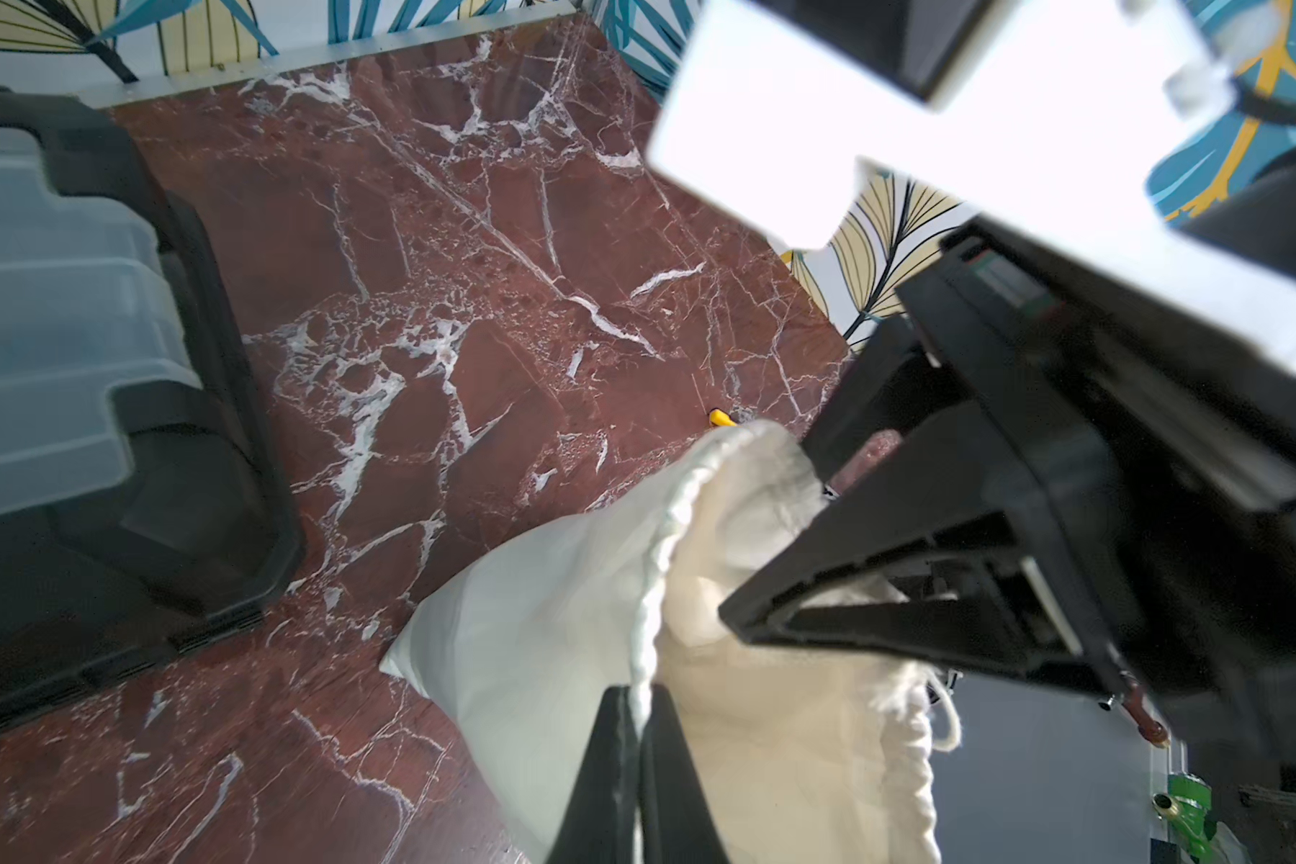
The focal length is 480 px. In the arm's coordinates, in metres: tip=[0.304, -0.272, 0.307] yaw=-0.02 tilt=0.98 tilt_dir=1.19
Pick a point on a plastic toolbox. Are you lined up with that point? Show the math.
Plastic toolbox: at (123, 535)
Spot straight below the gripper: (440, 673)
Error right in the picture ~ -0.124 m
Error up in the picture ~ 0.043 m
Picture right, in the arm's axes = (cos(yaw), sin(yaw)) = (cos(-0.02), sin(-0.02)) = (1.000, -0.020)
Picture up, in the arm's axes = (-sin(yaw), cos(yaw)) = (0.020, 1.000)
Move = error right * picture right + error up * picture up = -0.124 * (1.000, -0.020) + 0.043 * (0.020, 1.000) = (-0.123, 0.045) m
Goal = tip + move = (0.304, -0.272) + (-0.123, 0.045) = (0.181, -0.227) m
Distance to move = sqrt((-0.123)**2 + 0.045**2) = 0.131 m
Lined up (within 0.02 m)? 0.131 >= 0.02, so no
